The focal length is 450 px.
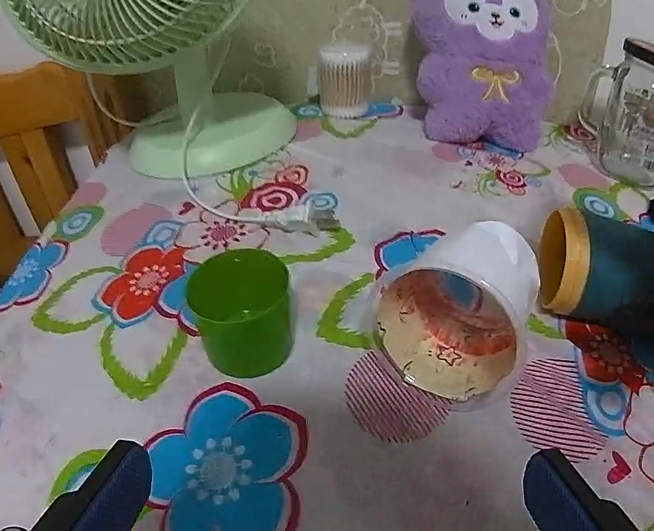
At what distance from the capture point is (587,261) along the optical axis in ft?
0.700

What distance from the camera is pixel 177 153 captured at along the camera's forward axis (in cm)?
38.3

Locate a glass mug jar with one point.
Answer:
[638, 114]

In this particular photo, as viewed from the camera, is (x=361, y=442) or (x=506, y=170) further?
(x=506, y=170)

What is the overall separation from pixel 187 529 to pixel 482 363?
162 mm

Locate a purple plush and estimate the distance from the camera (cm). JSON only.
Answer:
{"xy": [484, 48], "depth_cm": 35.6}

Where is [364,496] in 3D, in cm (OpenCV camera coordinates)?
(1.6, 9.9, 17.5)

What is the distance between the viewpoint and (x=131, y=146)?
42.5 centimetres

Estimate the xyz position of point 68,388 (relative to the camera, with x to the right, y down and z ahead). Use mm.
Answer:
(-149, 67, 220)

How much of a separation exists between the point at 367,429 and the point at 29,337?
0.745ft

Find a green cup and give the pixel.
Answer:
[243,311]

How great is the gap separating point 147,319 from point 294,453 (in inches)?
5.03

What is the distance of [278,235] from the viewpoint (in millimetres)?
312

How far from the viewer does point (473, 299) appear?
25.4 cm

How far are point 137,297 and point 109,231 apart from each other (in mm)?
91

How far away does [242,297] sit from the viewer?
9.07 inches

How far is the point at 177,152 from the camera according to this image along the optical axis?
1.259ft

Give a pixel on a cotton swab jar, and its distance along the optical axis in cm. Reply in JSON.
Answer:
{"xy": [345, 81], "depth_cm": 44.5}

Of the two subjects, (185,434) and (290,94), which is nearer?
(185,434)

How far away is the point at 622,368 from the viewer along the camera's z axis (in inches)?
8.43

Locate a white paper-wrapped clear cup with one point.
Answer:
(455, 311)
